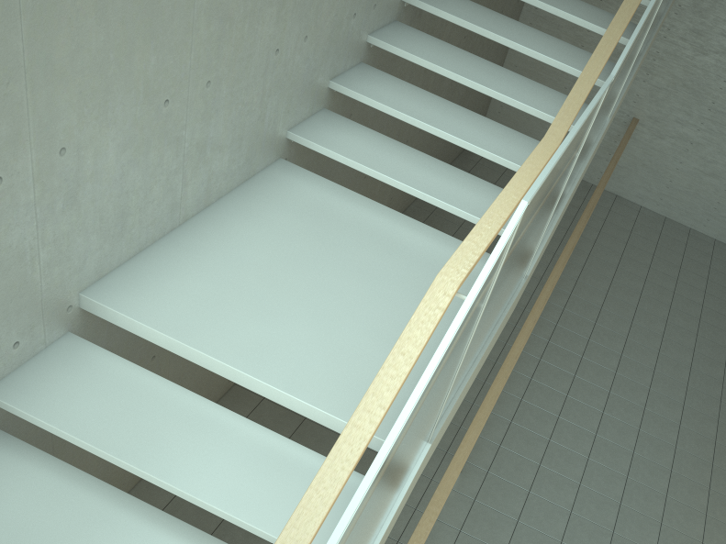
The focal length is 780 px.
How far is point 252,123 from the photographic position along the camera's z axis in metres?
4.31

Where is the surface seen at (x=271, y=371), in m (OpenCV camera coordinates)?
(-0.37, 0.39, 3.20)

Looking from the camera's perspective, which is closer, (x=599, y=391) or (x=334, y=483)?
(x=334, y=483)

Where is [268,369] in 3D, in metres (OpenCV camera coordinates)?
(-0.39, 0.39, 3.21)

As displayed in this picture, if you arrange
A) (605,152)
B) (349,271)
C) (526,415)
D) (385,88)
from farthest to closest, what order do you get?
(605,152), (526,415), (385,88), (349,271)

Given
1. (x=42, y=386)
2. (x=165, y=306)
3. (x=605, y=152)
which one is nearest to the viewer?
(x=42, y=386)

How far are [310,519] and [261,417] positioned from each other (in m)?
3.35

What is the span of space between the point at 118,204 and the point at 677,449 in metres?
4.71

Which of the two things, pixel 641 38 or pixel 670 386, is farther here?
pixel 670 386

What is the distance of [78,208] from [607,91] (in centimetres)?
228

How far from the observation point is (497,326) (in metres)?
3.77

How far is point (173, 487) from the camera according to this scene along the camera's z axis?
276 cm

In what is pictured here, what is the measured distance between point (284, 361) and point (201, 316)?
0.42m

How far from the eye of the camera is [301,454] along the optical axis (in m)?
3.05

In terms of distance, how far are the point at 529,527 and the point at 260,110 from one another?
2974 millimetres

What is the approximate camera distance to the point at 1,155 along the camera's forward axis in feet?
8.83

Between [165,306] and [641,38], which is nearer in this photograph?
[165,306]

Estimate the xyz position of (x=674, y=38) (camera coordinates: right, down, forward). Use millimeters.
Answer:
(3320, -2379, 9205)

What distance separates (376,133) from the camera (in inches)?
199

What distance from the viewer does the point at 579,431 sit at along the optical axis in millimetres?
5950

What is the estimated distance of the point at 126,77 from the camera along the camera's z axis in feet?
10.4

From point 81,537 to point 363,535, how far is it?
3.67ft

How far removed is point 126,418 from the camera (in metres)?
3.00
